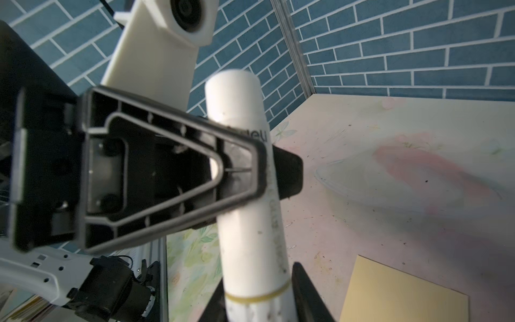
Under 1.8 cm from my fingertips to the white tube at x=245, y=299? Write 1 for yes and 0 for no. 0
